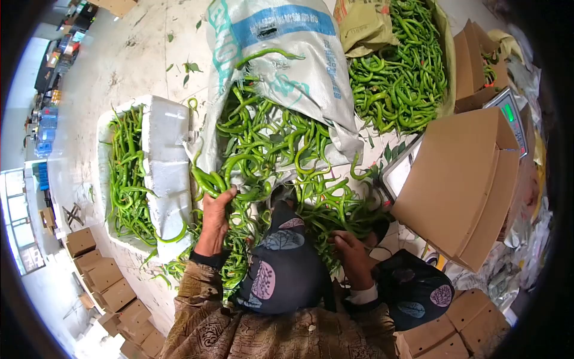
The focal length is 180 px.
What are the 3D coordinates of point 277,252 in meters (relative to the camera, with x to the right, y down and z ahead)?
(-0.004, 0.111, 0.227)

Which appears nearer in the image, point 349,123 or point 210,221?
point 210,221

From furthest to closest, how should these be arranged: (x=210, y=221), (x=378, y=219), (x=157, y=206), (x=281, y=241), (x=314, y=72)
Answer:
(x=378, y=219) > (x=157, y=206) > (x=314, y=72) > (x=210, y=221) > (x=281, y=241)

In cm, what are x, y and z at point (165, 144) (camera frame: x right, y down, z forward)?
(-40.2, -8.7, 55.3)

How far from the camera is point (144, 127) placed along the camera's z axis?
0.451 meters

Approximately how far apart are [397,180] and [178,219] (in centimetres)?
79.4

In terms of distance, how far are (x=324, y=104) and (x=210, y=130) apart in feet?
1.173

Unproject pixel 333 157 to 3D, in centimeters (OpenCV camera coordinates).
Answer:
(17.4, -3.7, 59.1)

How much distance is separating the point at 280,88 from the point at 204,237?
47.1cm

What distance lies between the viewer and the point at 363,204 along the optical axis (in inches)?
23.36

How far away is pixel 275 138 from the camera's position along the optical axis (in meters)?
0.636

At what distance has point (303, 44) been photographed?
446mm

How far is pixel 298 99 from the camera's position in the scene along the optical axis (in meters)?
0.519

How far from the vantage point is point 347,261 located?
359mm

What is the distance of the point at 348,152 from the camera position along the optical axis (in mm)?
499

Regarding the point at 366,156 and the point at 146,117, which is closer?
the point at 146,117

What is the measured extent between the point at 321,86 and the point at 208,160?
420 mm

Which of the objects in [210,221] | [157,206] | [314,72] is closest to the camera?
[210,221]

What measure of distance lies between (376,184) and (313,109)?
358mm

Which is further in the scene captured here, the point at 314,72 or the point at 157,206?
the point at 157,206

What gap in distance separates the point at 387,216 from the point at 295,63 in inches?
24.33

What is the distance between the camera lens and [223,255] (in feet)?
2.195

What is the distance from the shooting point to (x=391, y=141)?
23.26 inches
